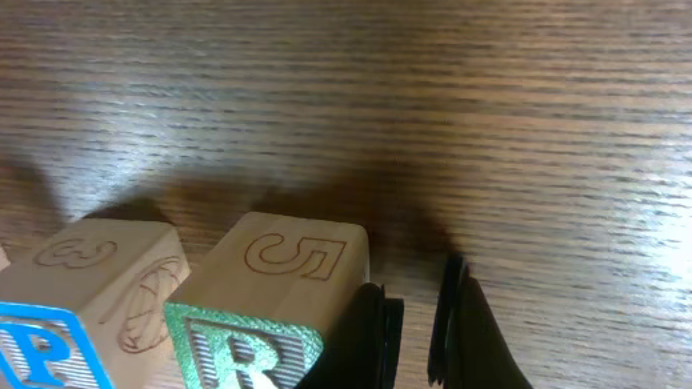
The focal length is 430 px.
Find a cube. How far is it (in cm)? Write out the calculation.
Position in the image: (254, 309)
Edge pixels: (167, 301), (347, 301)
Apparent size = 347 − 167 = 180 px
Physical size ≈ 3.4 cm
Depth = focal length × physical size ÷ apparent size = 430 × 3.4 ÷ 180 = 8.1 cm
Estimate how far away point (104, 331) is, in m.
0.089
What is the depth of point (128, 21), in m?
0.088
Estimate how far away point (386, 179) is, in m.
0.091
